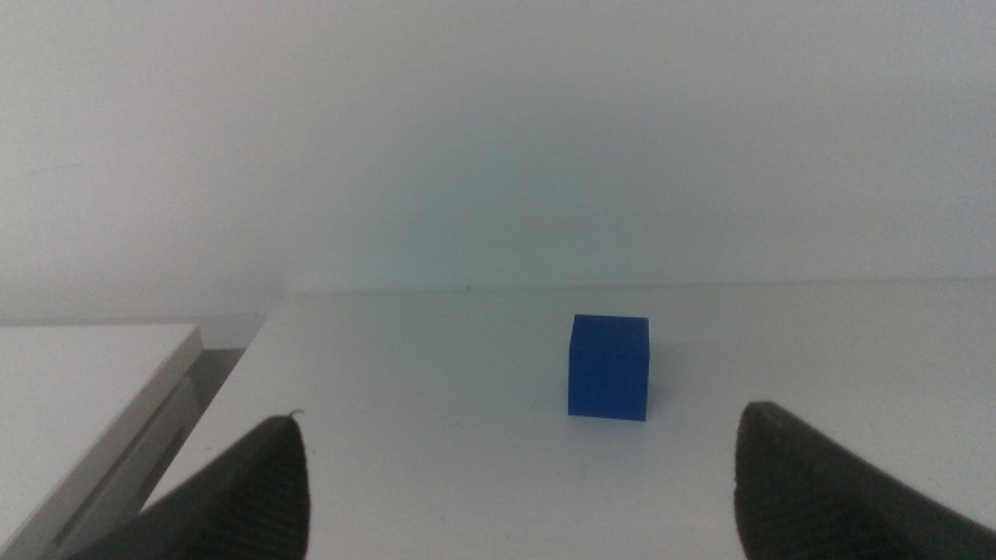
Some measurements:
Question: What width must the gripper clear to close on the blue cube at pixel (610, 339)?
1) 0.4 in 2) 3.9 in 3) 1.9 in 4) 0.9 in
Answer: 3) 1.9 in

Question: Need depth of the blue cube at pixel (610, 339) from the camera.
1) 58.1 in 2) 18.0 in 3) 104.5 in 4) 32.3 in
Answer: 2) 18.0 in

